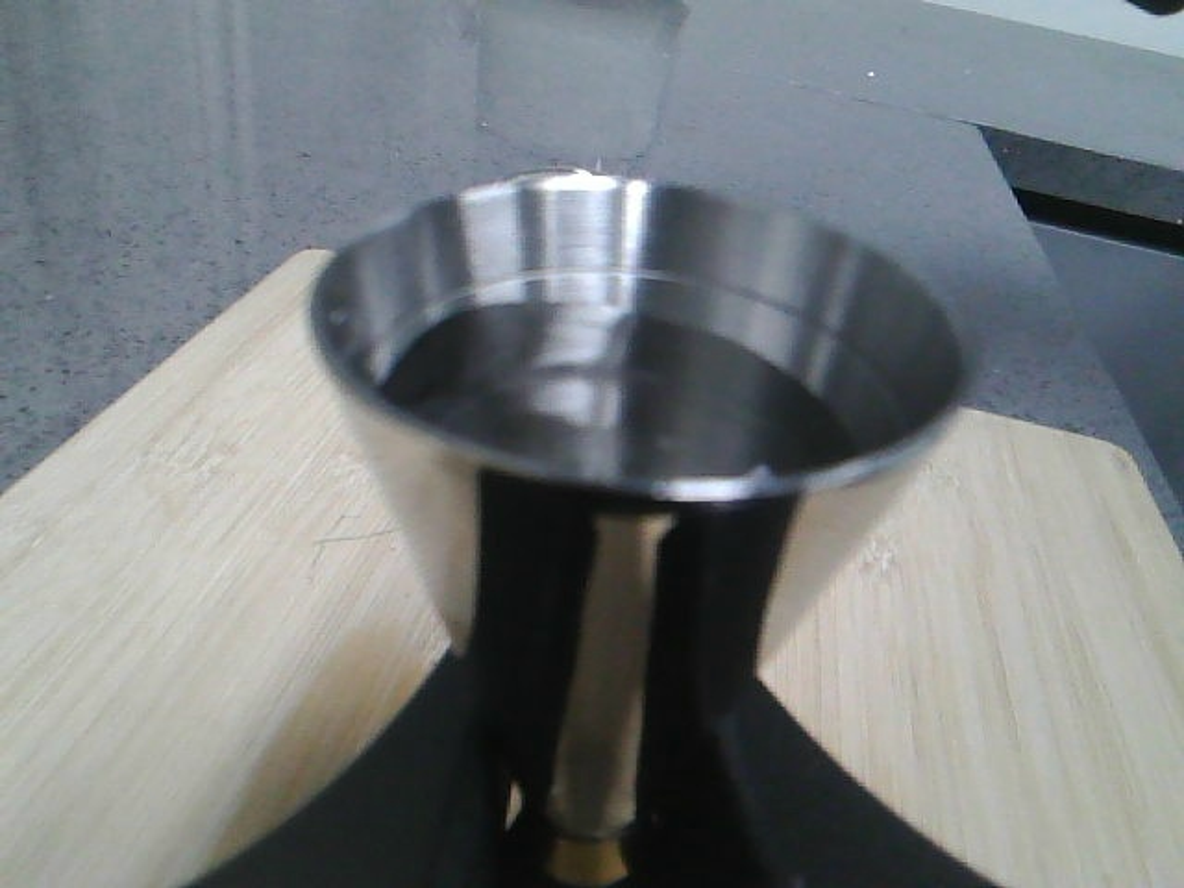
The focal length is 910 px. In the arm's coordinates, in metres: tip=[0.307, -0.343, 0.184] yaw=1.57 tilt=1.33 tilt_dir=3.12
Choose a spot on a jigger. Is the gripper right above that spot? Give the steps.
Jigger: at (639, 402)
Going straight down, the gripper lands at: (590, 666)
Error right in the image: about -0.001 m
Error up in the image: about -0.006 m (measured in the arm's xy plane; from this camera angle, the point appears above the landing spot)
Image right, in the arm's axes = (cos(yaw), sin(yaw)) = (cos(1.57), sin(1.57)) = (0.001, 1.000)
Image up, in the arm's axes = (-sin(yaw), cos(yaw)) = (-1.000, 0.001)
Move = error right * image right + error up * image up = -0.001 * (0.001, 1.000) + (-0.006) * (-1.000, 0.001) = (0.006, -0.001) m
Goal = tip + move = (0.307, -0.343) + (0.006, -0.001) = (0.313, -0.344) m
Distance to move = sqrt(0.006^2 + (-0.001)^2) = 0.006 m
Lined up (within 0.02 m)? 0.006 < 0.02, so yes
